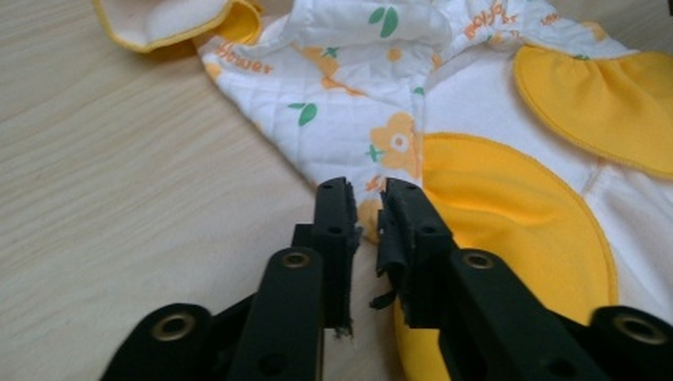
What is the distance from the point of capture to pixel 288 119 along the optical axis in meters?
0.150

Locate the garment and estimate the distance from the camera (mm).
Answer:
[381,119], 153 mm

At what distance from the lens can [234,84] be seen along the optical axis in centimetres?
16.2

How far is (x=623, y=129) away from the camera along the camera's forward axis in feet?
0.523

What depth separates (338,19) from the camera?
0.491 feet

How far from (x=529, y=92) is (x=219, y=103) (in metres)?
0.149

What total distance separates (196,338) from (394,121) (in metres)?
0.122

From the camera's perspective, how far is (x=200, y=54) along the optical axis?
0.561 ft

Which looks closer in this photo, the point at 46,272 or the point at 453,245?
the point at 453,245

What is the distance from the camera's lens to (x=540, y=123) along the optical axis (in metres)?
0.165

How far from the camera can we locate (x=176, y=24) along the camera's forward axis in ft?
0.523

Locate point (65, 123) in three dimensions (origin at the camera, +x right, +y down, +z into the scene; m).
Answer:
(-0.120, -0.030, 0.151)

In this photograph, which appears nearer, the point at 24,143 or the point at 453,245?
the point at 453,245

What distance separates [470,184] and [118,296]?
13.9 cm

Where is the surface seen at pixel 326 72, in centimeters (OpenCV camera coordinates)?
(-0.4, -5.6, 16.5)

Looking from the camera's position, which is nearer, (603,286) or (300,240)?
(300,240)

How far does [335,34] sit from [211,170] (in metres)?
0.082

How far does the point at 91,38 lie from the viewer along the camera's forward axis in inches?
6.97
